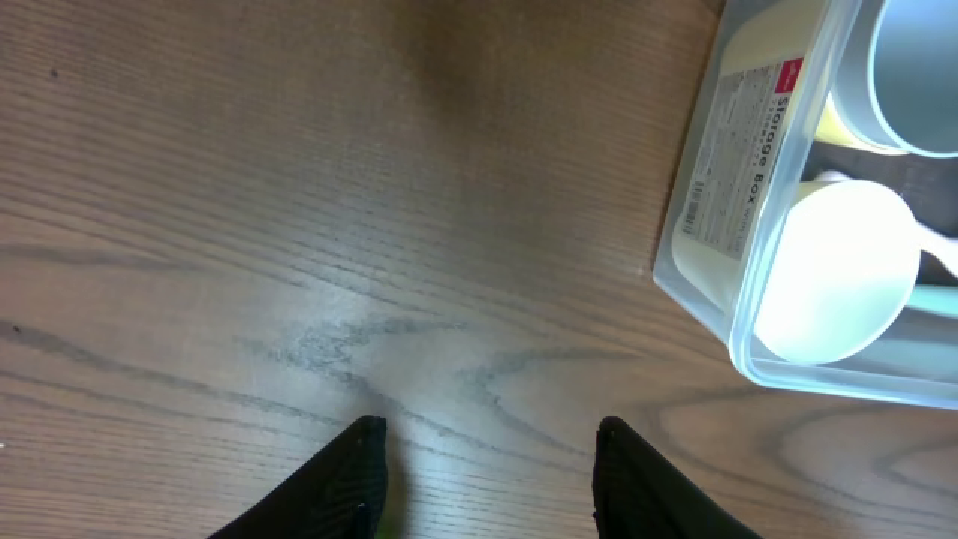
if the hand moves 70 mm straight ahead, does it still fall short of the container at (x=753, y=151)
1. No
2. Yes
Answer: 2
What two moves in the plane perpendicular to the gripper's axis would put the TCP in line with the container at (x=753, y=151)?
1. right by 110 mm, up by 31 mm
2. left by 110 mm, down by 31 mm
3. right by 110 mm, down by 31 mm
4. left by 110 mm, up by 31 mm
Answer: 1
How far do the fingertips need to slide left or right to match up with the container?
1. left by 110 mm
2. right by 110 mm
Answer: 2
